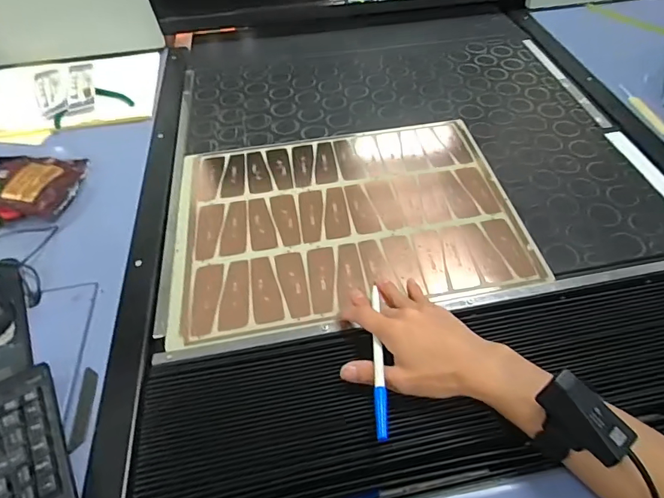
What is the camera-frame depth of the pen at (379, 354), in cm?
45.0
